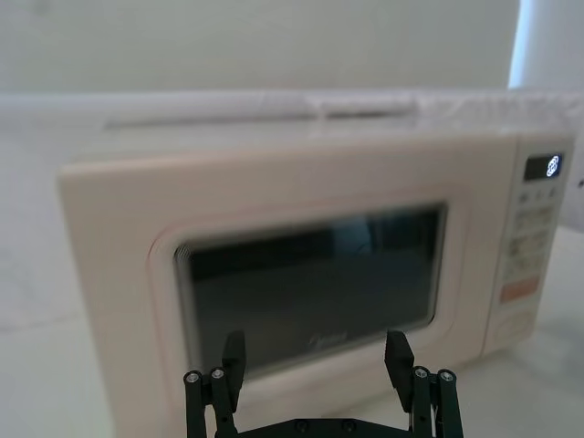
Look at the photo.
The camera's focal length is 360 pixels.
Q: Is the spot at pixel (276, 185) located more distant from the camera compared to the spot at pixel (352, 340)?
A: No
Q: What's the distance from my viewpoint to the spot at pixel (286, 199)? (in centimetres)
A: Around 23.8 cm
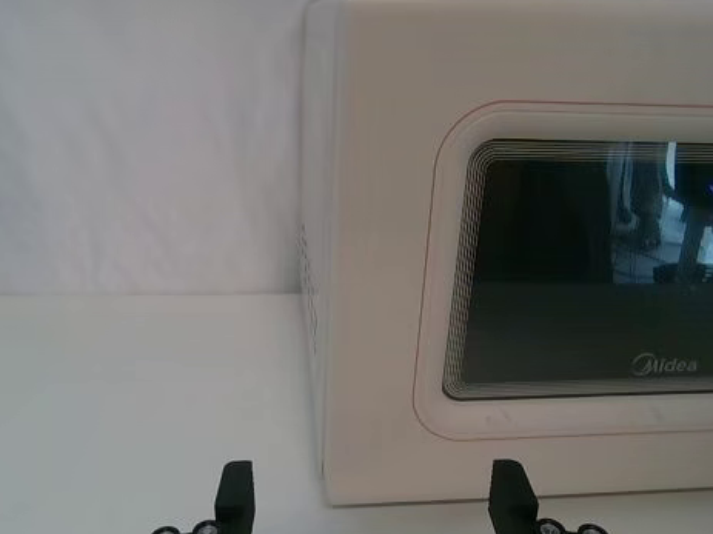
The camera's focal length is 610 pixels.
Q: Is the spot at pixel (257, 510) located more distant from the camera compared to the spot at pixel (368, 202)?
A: Yes
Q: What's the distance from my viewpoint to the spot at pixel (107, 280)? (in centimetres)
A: Around 55.8 cm
